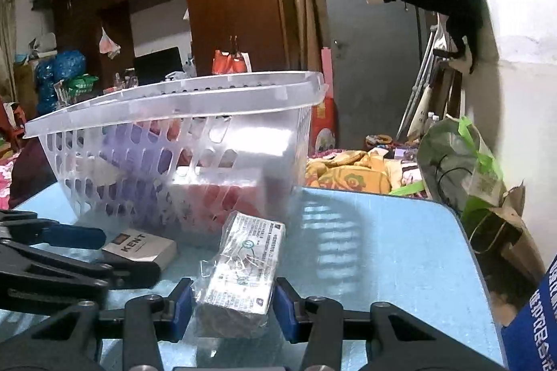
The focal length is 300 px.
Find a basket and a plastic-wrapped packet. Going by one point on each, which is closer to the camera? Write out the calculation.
Basket: at (166, 158), depth ≈ 21.4 cm
Plastic-wrapped packet: at (233, 287), depth ≈ 12.4 cm
Comparison: 12.4 < 21.4
Answer: plastic-wrapped packet
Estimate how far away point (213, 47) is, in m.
2.180
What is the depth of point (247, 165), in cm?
20.1
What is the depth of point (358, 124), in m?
2.312
